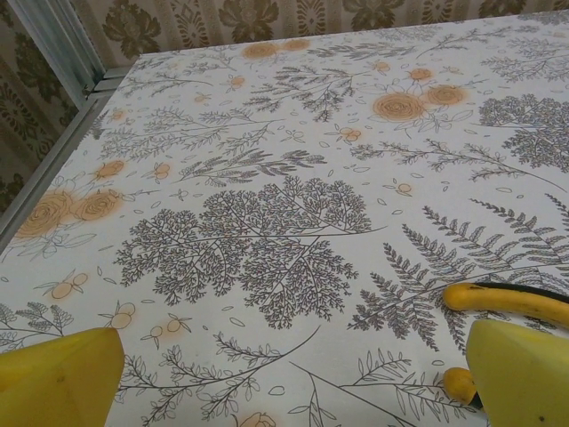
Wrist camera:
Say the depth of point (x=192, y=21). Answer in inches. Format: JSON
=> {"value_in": 15.8}
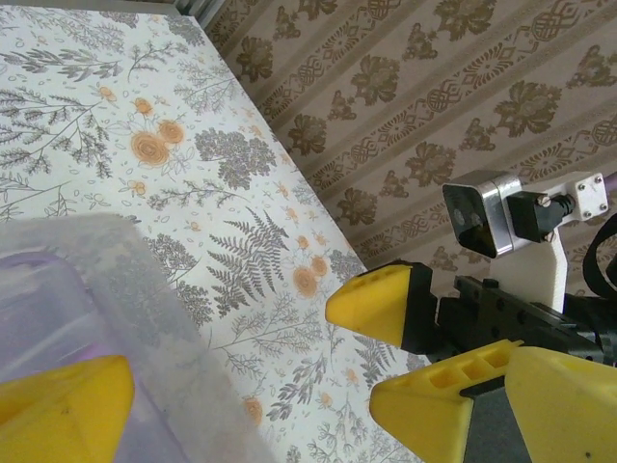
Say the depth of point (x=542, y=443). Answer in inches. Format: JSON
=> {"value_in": 3.2}
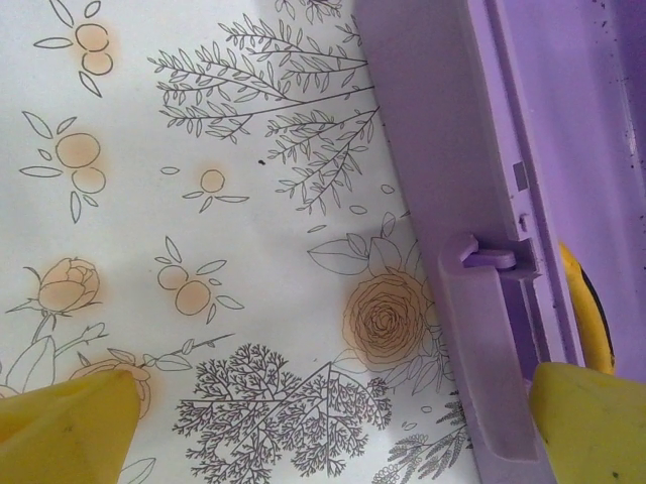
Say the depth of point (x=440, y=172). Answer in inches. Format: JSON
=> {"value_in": 5.2}
